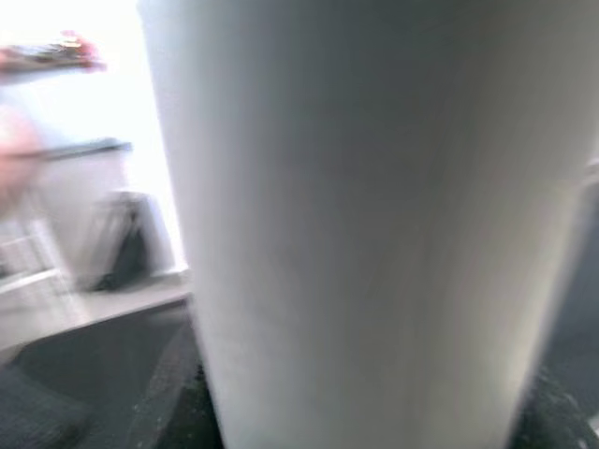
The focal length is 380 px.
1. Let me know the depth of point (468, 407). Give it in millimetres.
Around 62 mm
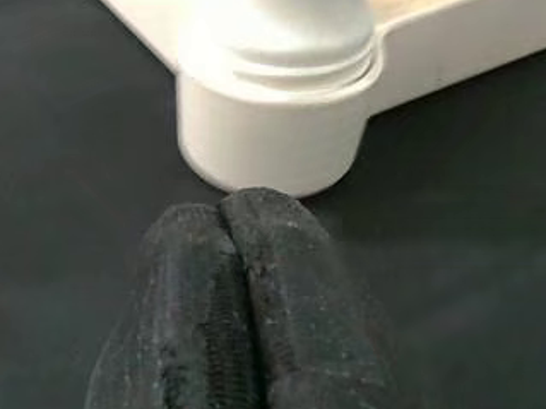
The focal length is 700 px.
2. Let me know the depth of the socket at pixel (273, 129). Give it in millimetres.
Around 168 mm
